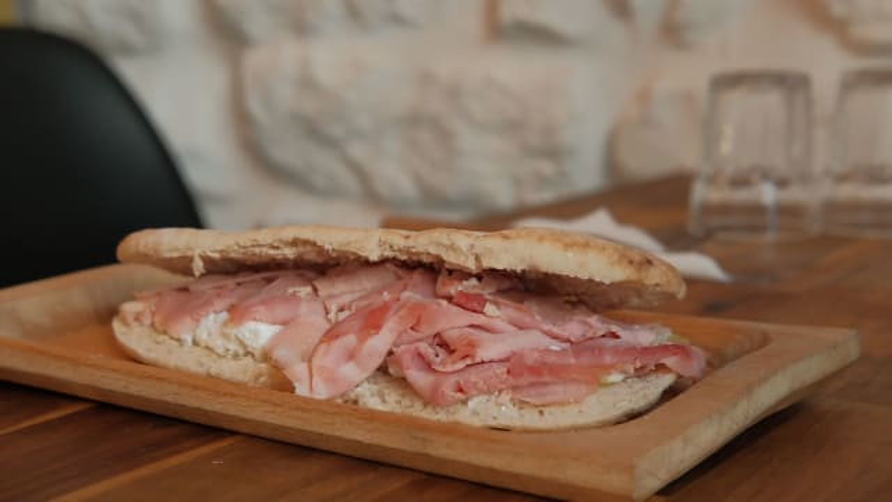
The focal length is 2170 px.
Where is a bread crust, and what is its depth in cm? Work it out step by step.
Position in the image: (427, 247)
Edges: (121, 243), (678, 272)
Size in pixels = √((678 - 121)² + (272 - 243)²) = 558 px
Physical size ≈ 22.2 cm
Depth = focal length × physical size / size in pixels = 2170 × 22.2 / 558 = 86.3 cm
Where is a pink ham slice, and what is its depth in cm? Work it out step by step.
Position in the image: (535, 371)
Edges: (390, 371), (703, 360)
Size in pixels = √((703 - 390)² + (371 - 360)²) = 313 px
Physical size ≈ 12.0 cm
Depth = focal length × physical size / size in pixels = 2170 × 12.0 / 313 = 83.2 cm
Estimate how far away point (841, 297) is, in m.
1.14
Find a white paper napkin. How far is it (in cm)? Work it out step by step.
Position in the image: (636, 239)
Edges: (516, 222), (728, 275)
Size in pixels = √((728 - 516)² + (275 - 222)²) = 219 px
Physical size ≈ 12.8 cm
Depth = focal length × physical size / size in pixels = 2170 × 12.8 / 219 = 126.8 cm
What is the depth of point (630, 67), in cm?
168.9
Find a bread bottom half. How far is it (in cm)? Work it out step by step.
Position in the image: (400, 389)
Edges: (120, 343), (651, 406)
Size in pixels = √((651 - 120)² + (406 - 343)²) = 535 px
Physical size ≈ 20.7 cm
Depth = focal length × physical size / size in pixels = 2170 × 20.7 / 535 = 84.0 cm
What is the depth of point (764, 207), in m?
1.39
